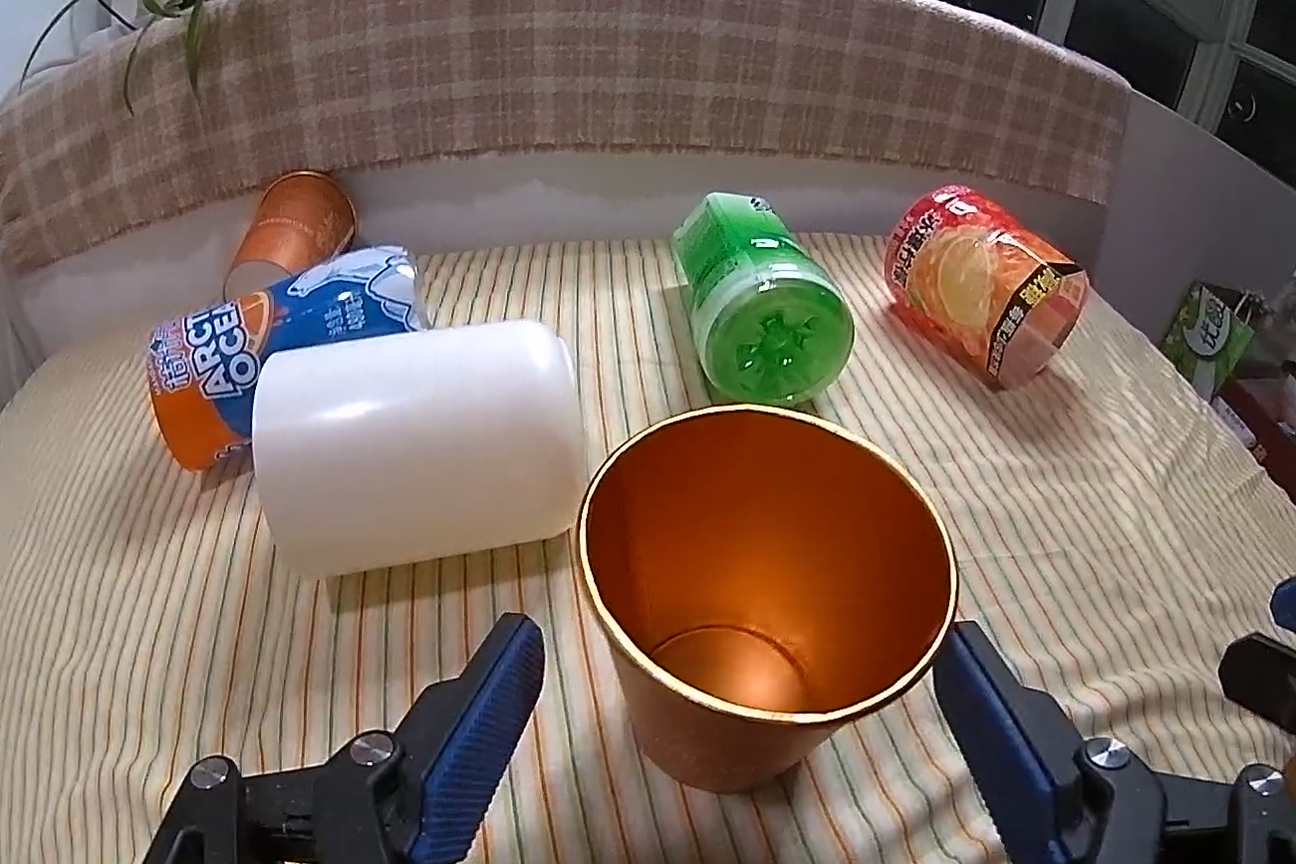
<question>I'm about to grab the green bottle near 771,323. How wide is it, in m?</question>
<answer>0.060</answer>
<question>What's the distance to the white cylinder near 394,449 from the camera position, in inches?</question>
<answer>5.7</answer>
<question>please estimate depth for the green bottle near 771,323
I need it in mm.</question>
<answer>237</answer>
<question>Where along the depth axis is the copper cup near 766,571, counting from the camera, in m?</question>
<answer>0.154</answer>
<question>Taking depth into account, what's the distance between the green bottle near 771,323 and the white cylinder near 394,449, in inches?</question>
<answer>5.9</answer>
